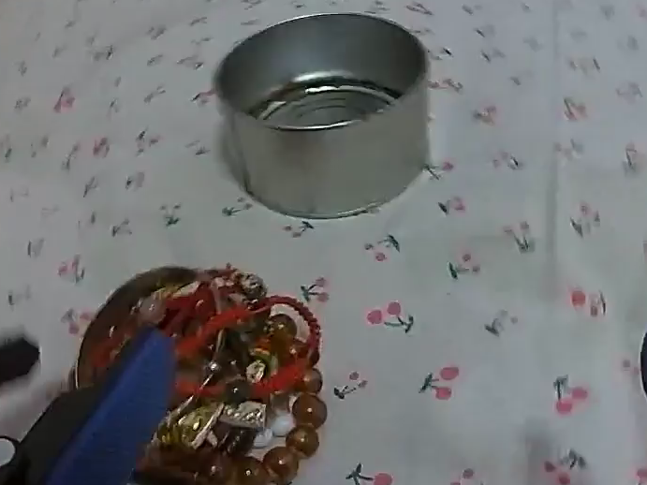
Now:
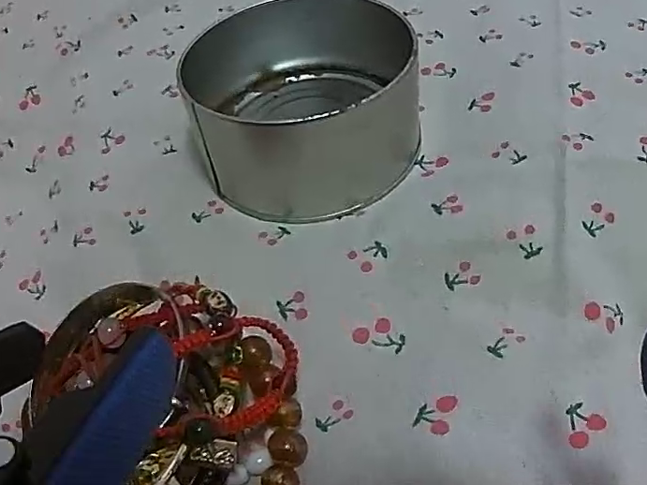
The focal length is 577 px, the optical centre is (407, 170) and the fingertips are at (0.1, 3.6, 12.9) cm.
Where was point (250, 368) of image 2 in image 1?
[278, 342]
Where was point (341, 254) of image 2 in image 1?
[358, 246]
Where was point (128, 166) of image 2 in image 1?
[162, 165]
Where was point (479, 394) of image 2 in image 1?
[478, 366]
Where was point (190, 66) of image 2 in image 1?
[223, 75]
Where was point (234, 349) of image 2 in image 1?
[265, 324]
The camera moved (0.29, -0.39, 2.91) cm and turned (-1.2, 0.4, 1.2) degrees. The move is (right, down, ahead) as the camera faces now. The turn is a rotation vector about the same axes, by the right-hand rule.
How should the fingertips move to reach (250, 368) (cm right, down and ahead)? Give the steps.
Match in image 1: (278, 342)
Lens distortion: too large to triangulate
Estimated depth ~ 16.8 cm
Right of the camera ~ -4.9 cm
Down from the camera ~ 6.2 cm
From the fingertips = (right, down, depth) - fingertips = (-4.9, 6.2, 16.8) - (0.1, 3.6, 12.9) = (-5.0, 2.6, 3.9) cm
Is that point where the fingertips would close? no
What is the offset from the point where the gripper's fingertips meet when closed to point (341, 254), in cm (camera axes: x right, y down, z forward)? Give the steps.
Match in image 1: (358, 246)
Lens distortion: small
With the camera's turn undone = (358, 246) rotated by (1.2, -0.4, -1.2) degrees = (356, 235)
Parallax in y = 235 - 254 = -19 px
Pixels from centre = 235 - 170 = 65 px
Depth = (focal length * move down - pixels from centre * move ahead) / parallax = (577 * (-0.39) - 65 * 2.91) / (-19) = (-225.03 - 189.15) / (-19) = -414.18 / (-19) = 21.8 cm
Right of the camera = (x - centre x) * depth / focal length = (341 - 407) * 21.8 / 577 = -2.5 cm
Down from the camera = (y - centre y) * depth / focal length = (254 - 170) * 21.8 / 577 = 3.2 cm
From the fingertips = (right, down, depth) - fingertips = (-2.5, 3.2, 21.8) - (0.1, 3.6, 12.9) = (-2.6, -0.4, 8.9) cm
Is that point where the fingertips would close? no
